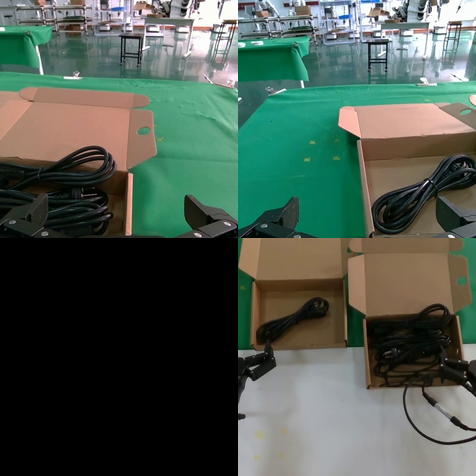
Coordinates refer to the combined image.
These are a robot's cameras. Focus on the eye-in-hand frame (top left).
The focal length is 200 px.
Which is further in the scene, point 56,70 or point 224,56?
point 224,56

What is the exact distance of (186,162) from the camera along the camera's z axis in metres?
0.373

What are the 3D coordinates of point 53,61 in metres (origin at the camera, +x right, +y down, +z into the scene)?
(-1.134, -0.995, 3.324)

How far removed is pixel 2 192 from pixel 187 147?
13.54 inches

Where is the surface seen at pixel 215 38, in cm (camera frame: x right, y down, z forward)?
(229.0, -193.9, 472.0)

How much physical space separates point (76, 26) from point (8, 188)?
18.870 ft

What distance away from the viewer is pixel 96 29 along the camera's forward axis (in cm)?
519.4

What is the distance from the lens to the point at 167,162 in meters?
0.373

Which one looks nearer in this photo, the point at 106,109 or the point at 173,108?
the point at 106,109

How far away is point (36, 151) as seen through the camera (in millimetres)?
320

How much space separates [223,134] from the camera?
0.450 metres

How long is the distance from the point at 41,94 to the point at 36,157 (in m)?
0.206

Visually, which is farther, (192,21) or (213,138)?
(192,21)

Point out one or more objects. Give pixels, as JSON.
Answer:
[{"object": "cords", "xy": [49, 173]}]

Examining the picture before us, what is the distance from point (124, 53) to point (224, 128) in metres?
2.912

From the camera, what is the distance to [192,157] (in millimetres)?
386

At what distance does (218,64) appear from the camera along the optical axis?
3.166 meters

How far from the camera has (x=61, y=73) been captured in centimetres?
285.4
